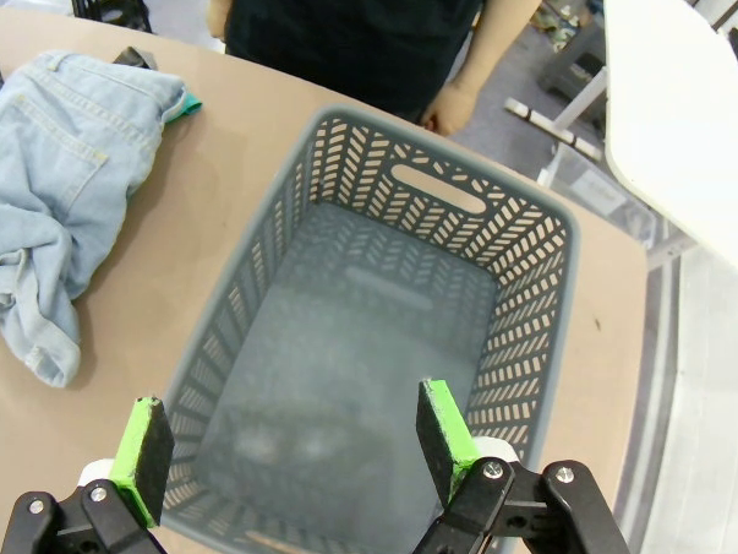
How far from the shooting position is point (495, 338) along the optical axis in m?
0.38

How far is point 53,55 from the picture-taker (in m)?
0.31

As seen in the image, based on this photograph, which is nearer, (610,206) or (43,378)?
(43,378)

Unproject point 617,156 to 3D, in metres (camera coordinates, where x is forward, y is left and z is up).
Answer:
(0.557, -0.358, 0.177)

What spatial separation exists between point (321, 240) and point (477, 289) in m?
0.15

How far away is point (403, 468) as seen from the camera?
342 mm

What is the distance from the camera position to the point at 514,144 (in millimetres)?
1656

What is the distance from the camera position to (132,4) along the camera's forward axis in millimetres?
1565

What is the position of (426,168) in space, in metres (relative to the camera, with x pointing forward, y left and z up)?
(0.337, -0.045, 0.085)

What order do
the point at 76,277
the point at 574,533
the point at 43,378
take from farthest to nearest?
1. the point at 76,277
2. the point at 43,378
3. the point at 574,533

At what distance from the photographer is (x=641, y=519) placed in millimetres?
1180

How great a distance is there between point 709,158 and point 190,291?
879 mm

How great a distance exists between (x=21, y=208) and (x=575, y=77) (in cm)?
209.2

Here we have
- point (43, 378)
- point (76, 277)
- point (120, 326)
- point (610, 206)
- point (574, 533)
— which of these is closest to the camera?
point (574, 533)

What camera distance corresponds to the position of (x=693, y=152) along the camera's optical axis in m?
0.63

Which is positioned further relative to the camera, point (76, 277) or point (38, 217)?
point (76, 277)

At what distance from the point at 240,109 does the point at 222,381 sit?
28.7 centimetres

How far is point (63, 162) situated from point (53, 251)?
0.08 metres

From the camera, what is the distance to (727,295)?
123.3 cm

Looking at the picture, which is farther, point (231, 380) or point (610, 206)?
point (610, 206)

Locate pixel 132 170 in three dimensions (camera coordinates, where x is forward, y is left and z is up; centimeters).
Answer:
(31.9, 19.2, 8.7)

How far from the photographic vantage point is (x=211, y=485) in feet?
1.01

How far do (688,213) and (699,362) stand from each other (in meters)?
1.08
